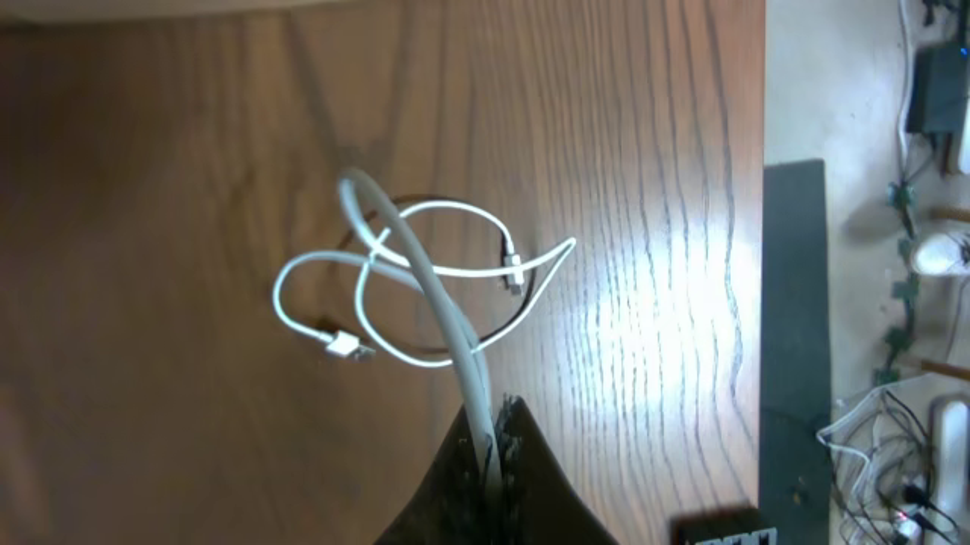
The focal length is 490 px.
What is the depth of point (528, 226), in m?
0.287
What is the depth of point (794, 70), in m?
1.118
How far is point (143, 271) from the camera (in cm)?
26.6
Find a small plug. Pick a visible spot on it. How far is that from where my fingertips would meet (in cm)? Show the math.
Where the fingertips would meet: pixel (479, 450), depth ≈ 9.5 cm
Small plug: pixel (344, 347), depth ≈ 28.7 cm
Forward = object depth − fingertip depth = 28.7 − 9.5 = 19.2 cm
Right of the fingertips ≈ -7.9 cm
Down from the fingertips ≈ 1.0 cm
Straight-line distance = √(forward² + right² + down²) = √(19.2² + (-7.9)² + 1.0²) = 20.8 cm
